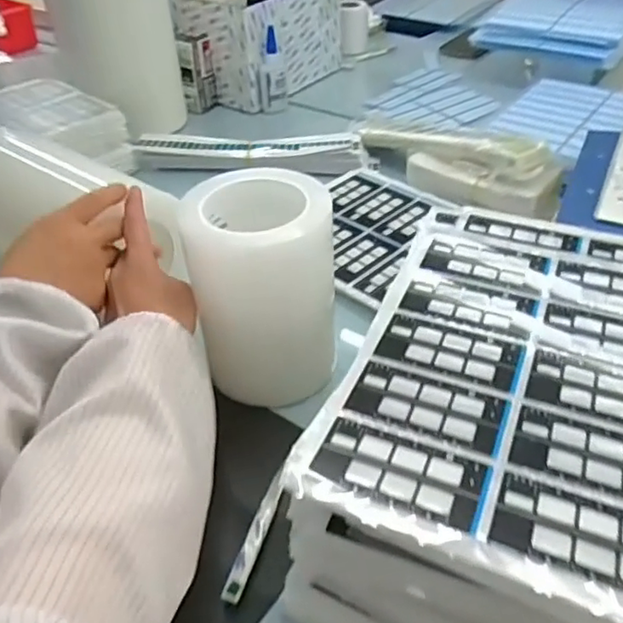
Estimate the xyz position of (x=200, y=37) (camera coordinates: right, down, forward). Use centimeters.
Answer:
(-17.1, -42.2, 93.2)

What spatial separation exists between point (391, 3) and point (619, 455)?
1333 mm

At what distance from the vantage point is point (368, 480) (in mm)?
316

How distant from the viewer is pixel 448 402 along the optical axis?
35.7cm

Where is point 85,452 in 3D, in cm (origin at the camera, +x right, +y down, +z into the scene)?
(-12.5, 7.8, 33.5)

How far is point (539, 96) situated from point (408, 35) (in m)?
0.481

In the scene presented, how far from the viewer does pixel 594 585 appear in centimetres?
27.4

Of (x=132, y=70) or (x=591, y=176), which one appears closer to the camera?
(x=591, y=176)

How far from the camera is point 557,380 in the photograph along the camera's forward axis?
36.8 cm

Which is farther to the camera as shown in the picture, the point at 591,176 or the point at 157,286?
the point at 591,176

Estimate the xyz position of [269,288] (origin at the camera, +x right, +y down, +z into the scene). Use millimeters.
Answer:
(-33, -18, 474)

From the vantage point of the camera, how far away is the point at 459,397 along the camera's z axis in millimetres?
360

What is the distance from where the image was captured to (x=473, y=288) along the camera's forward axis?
0.440m

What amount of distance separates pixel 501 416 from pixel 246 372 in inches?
8.79

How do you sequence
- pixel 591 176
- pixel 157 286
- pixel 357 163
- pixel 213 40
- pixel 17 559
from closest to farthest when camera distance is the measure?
pixel 17 559 → pixel 157 286 → pixel 591 176 → pixel 357 163 → pixel 213 40

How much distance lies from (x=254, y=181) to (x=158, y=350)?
0.154 meters

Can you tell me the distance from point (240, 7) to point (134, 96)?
213 millimetres

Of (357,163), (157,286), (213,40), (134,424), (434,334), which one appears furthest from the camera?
(213,40)

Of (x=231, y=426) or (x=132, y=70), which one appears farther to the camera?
(x=132, y=70)

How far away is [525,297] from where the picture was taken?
1.402ft

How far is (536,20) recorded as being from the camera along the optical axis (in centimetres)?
95.6

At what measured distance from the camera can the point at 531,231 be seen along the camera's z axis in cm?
49.0

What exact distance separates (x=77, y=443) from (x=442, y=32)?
1.166m
